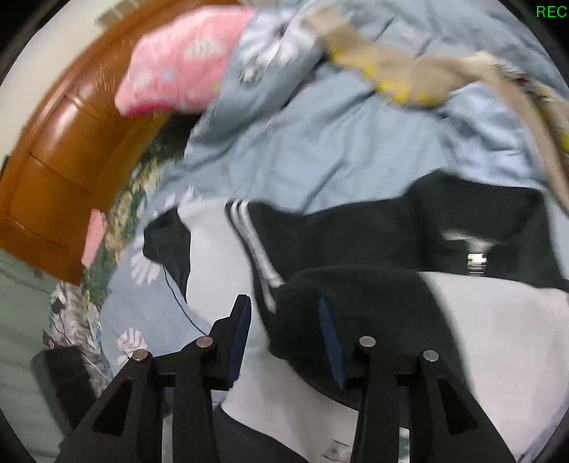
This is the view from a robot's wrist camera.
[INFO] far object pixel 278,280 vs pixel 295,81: pixel 295,81
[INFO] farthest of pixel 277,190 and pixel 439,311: pixel 277,190
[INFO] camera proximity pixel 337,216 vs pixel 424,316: pixel 424,316
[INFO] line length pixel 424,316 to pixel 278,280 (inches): 5.3
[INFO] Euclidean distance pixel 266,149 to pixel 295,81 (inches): 5.7
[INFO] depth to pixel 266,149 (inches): 11.1
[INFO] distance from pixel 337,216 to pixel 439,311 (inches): 5.2
